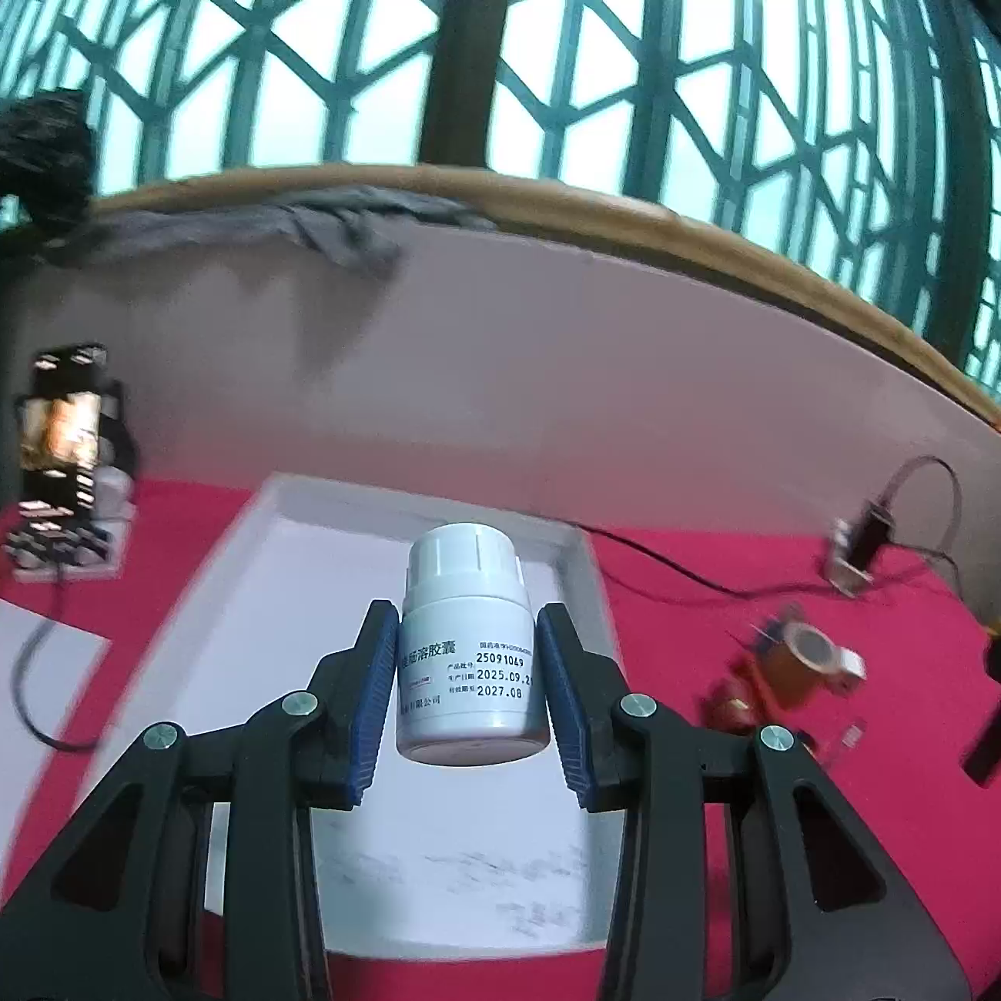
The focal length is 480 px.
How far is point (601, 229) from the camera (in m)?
0.344
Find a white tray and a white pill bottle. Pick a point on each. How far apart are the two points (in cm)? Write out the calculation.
White tray: pixel (460, 863), depth ≈ 18.0 cm
White pill bottle: pixel (469, 686), depth ≈ 9.1 cm
Gap in the image plane ≈ 13.5 cm
Depth gap = 18.0 - 9.1 = 8.9 cm
Straight-line distance = √(gap in the image plane² + depth gap²) = √(13.5² + 8.9²) = 16.2 cm
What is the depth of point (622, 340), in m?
0.364
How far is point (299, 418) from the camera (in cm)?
38.3
